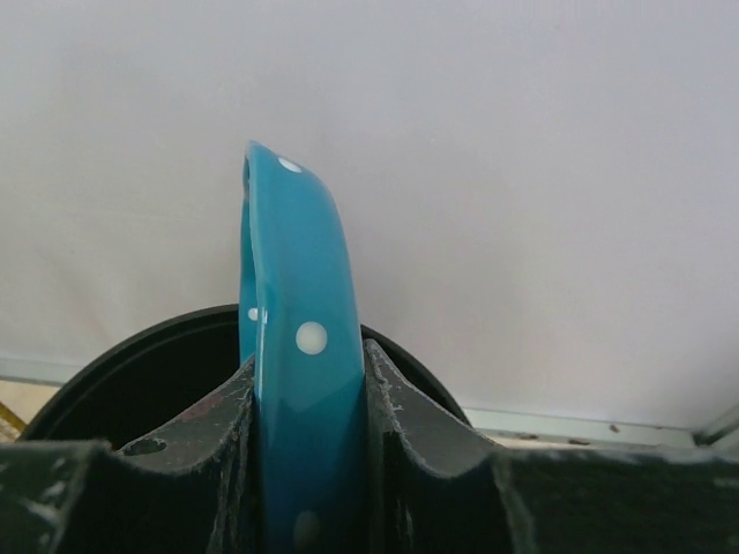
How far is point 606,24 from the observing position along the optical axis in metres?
0.259

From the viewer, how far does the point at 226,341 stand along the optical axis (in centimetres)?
29.6

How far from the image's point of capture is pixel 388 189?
0.347 meters

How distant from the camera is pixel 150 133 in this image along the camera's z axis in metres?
0.322

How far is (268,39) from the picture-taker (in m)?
0.273

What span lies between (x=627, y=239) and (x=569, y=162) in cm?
8.7

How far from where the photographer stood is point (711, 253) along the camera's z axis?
373 mm

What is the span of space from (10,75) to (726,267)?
0.508 m

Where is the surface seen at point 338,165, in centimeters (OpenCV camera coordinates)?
(-2.1, -7.4, 33.4)

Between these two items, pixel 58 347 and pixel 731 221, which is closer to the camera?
pixel 731 221

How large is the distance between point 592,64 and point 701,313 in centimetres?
25.7

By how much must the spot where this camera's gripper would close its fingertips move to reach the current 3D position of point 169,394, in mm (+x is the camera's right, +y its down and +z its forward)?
(-108, 50, 146)

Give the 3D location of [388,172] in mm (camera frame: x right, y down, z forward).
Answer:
(12, -70, 336)

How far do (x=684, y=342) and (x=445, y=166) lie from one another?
29.1 centimetres

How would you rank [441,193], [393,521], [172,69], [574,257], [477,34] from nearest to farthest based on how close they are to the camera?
[393,521]
[477,34]
[172,69]
[441,193]
[574,257]

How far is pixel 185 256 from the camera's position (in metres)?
0.412

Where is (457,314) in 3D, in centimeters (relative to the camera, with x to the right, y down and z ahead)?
(7.7, 3.3, 44.8)

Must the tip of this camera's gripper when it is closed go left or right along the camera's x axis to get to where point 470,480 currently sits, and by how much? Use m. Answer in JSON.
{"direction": "right", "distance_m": 0.023}

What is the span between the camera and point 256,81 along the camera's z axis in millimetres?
292

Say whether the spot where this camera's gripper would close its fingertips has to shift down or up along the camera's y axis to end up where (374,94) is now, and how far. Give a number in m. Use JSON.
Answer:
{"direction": "up", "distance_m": 0.129}

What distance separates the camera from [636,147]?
31.1cm

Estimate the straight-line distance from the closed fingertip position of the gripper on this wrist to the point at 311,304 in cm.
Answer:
4.6

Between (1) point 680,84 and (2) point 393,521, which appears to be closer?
(2) point 393,521

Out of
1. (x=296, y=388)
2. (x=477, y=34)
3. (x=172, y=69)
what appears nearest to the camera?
(x=296, y=388)

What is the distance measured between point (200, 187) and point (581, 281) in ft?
0.989

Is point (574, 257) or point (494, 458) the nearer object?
point (494, 458)

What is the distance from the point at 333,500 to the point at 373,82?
247 mm
